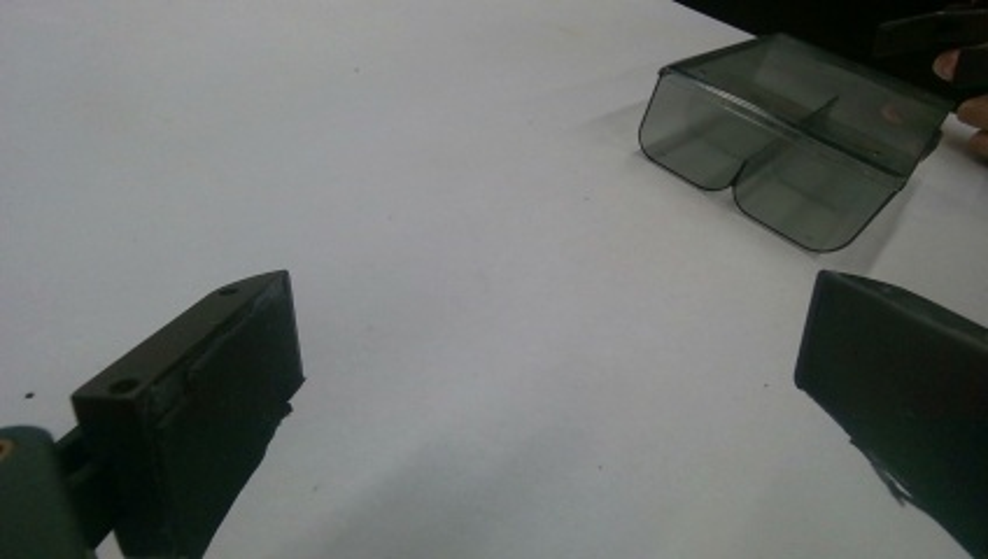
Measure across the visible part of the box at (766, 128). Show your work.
Actual span: about 12.0 cm
Opposite edges: (657, 83), (902, 186)
Span in the image = sqrt((902 - 657)^2 + (186 - 83)^2) = 266 px
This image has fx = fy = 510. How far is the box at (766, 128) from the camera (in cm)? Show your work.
Distance from the camera = focal length * actual span / span in the image = 510 * 12.0 / 266 = 23.0 cm
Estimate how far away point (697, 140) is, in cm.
26.6
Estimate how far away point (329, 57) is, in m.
0.310
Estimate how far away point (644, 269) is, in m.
0.217
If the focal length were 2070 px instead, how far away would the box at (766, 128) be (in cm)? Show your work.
Distance from the camera = focal length * actual span / span in the image = 2070 * 12.0 / 266 = 93.4 cm
